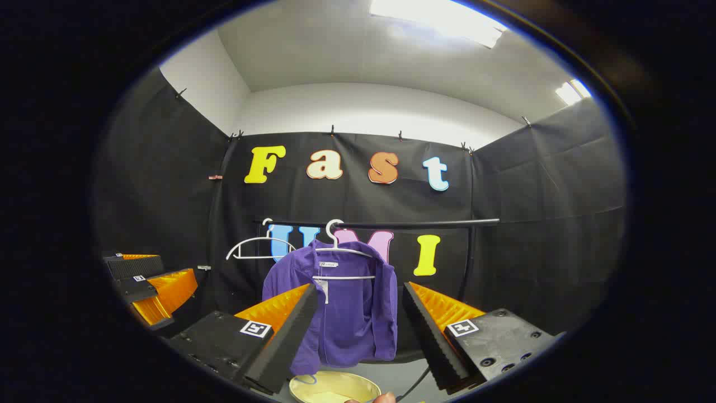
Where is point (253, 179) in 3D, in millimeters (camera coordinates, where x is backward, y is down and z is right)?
(-1007, -191, -684)

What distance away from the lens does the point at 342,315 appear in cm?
46.2

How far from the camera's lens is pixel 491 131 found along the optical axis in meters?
1.747

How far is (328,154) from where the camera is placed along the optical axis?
111.6cm

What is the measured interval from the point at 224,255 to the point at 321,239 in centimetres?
66.6

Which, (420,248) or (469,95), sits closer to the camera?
(420,248)

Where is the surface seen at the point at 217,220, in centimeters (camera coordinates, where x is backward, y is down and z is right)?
(-88.4, 10.4, -91.4)

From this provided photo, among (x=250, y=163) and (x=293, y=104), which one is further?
(x=293, y=104)

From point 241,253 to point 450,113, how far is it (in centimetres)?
258.2

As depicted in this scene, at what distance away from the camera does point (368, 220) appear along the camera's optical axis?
3.343 feet

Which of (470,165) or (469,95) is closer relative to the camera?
(470,165)

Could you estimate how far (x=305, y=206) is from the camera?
3.329 feet

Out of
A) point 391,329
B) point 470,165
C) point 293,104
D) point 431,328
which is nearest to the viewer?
point 431,328

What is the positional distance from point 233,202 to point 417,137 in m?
1.429

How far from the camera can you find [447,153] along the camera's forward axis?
4.061 feet

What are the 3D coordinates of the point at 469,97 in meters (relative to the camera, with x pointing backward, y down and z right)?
(-1.780, -1.795, 1.600)

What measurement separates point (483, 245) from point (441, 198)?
0.463 metres

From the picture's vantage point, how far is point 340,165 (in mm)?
1110

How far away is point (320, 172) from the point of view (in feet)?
3.535

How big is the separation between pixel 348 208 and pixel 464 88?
2.468 meters

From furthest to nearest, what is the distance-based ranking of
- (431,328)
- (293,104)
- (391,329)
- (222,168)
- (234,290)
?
(293,104) > (222,168) > (234,290) > (391,329) > (431,328)

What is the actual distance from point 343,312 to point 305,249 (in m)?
0.257

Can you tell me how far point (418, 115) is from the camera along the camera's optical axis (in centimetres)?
166.1
